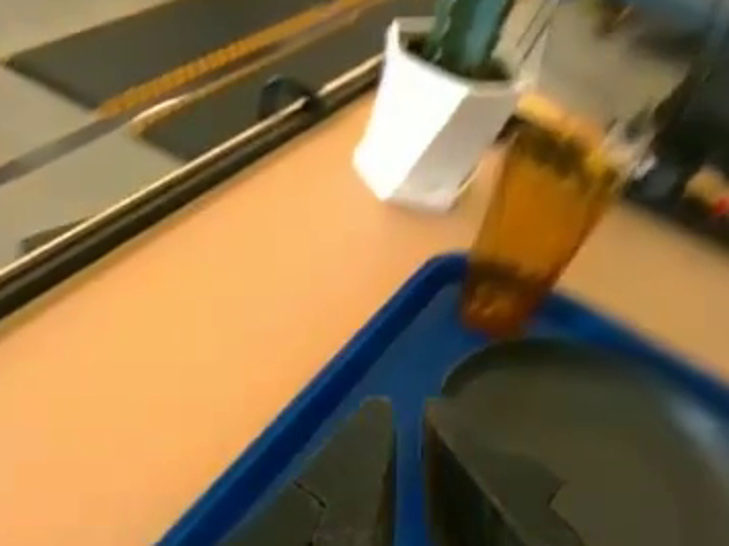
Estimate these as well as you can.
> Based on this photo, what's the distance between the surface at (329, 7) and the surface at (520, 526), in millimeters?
That's roughly 3412 mm.
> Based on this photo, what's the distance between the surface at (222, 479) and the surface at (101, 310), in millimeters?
That's roughly 180 mm.
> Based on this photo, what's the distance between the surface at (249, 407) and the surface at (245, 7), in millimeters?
That's roughly 2907 mm.
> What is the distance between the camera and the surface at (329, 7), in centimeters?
I'd say 322.0 cm.
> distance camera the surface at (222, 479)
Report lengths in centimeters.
Close to 39.3 cm.
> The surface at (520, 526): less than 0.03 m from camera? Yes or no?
No
